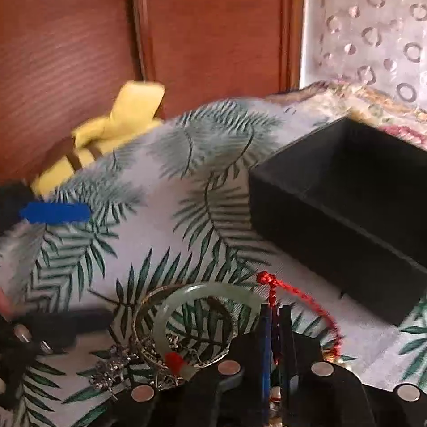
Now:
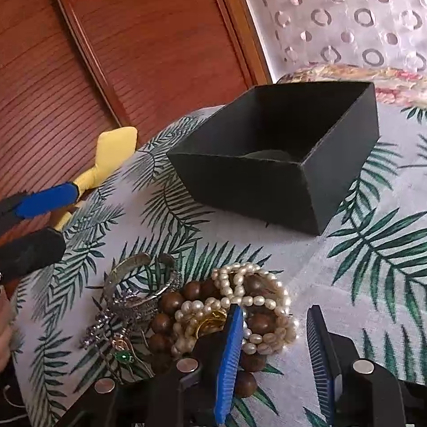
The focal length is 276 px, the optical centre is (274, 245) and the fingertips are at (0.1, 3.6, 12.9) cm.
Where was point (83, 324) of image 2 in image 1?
[84, 343]
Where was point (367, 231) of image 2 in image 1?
out of view
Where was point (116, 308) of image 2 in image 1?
[138, 347]
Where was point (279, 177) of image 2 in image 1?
[400, 275]
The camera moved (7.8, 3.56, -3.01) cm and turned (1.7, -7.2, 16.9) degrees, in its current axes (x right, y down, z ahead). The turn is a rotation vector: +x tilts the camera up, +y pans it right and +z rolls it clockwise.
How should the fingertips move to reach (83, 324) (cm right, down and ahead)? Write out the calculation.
Match in image 1: (84, 343)
Lens distortion: too large to triangulate
Estimated depth ≈ 18.7 cm
Right of the camera ≈ -16.4 cm
Down from the camera ≈ 6.7 cm
From the fingertips = (right, down, depth) − fingertips = (-16.4, 6.7, 18.7) − (0.1, 3.6, 12.9) = (-16.5, 3.1, 5.8) cm
Between the fingers? no
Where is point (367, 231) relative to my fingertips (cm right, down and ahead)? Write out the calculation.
Match in image 1: out of view, so can't triangulate
Estimated depth ≈ 16.7 cm
Right of the camera ≈ 5.8 cm
Down from the camera ≈ -0.9 cm
From the fingertips = (right, down, depth) − fingertips = (5.8, -0.9, 16.7) − (0.1, 3.6, 12.9) = (5.7, -4.5, 3.8) cm
Between the fingers? no
